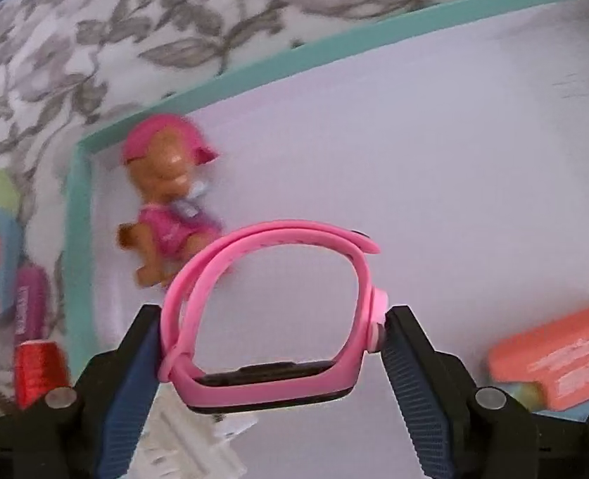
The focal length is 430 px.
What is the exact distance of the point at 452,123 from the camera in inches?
6.82

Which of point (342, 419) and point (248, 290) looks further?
point (248, 290)

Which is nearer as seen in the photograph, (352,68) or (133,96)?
(352,68)

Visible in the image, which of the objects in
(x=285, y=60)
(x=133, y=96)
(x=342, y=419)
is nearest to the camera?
(x=342, y=419)

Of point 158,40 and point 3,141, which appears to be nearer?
point 158,40

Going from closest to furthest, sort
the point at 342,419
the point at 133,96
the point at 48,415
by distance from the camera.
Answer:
1. the point at 48,415
2. the point at 342,419
3. the point at 133,96

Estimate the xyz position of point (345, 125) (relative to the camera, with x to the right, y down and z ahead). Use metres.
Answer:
(0.023, -0.050, 0.185)

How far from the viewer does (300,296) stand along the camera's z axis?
171 millimetres

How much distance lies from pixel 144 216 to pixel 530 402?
6.38 inches

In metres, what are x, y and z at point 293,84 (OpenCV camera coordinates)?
(0.000, -0.070, 0.188)

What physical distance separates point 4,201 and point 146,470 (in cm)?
18.9

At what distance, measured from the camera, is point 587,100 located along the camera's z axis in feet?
0.518

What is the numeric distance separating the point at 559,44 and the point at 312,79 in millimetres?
126

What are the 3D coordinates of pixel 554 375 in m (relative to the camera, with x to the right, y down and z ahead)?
(0.085, 0.046, 0.119)

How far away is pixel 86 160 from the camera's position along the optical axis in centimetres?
19.8

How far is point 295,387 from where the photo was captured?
0.099m

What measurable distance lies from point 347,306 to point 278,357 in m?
0.034

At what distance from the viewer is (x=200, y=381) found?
0.100 metres

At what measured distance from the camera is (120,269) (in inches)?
7.80

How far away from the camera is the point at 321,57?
0.177 m

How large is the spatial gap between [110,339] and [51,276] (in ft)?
0.200

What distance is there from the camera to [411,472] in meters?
0.142

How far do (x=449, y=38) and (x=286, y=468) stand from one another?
0.645 ft
